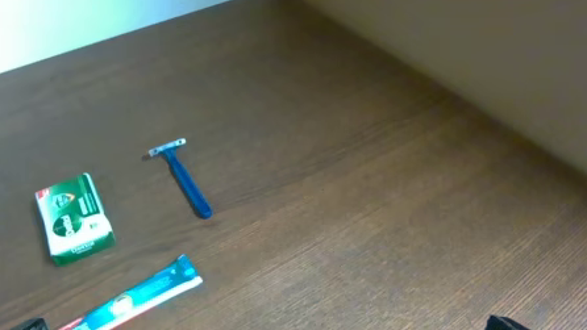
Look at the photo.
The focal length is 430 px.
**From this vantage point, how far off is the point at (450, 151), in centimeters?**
It's roughly 51.9 cm from the lens.

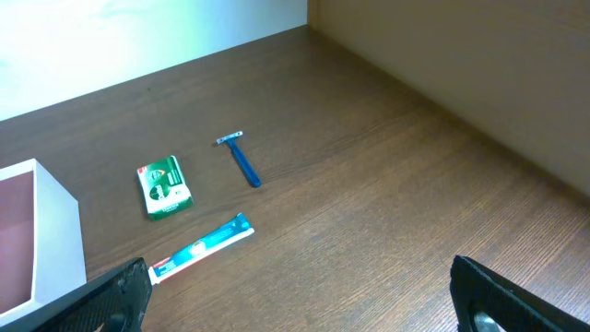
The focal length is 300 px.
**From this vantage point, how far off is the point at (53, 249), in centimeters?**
It's roughly 30.9 cm from the lens.

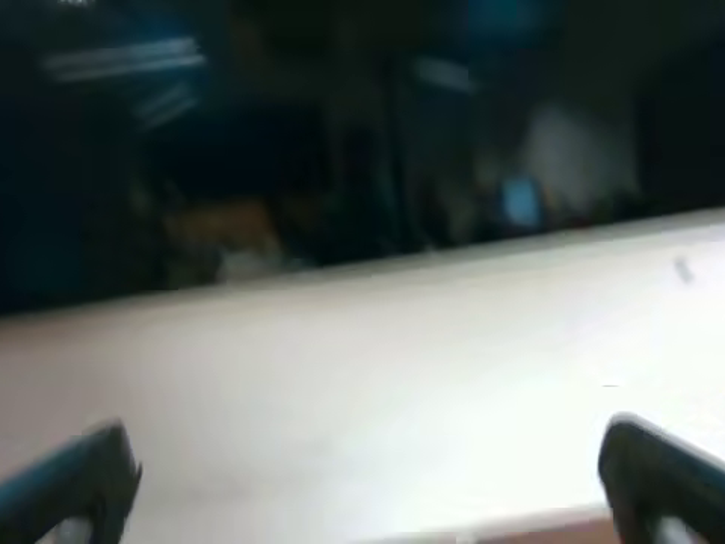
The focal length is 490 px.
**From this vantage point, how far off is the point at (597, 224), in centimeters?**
It's roughly 62.6 cm from the lens.

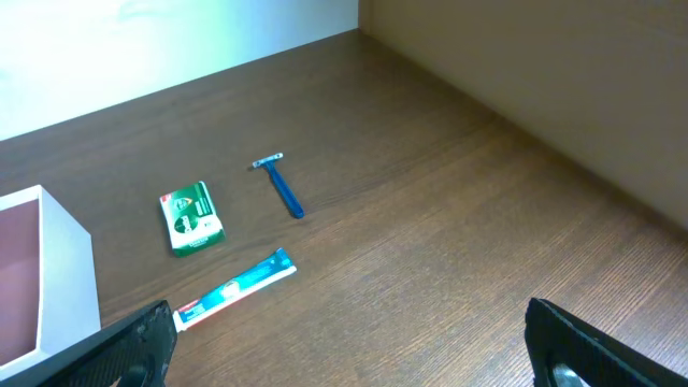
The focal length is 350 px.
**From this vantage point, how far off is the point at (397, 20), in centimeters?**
It's roughly 70.0 cm from the lens.

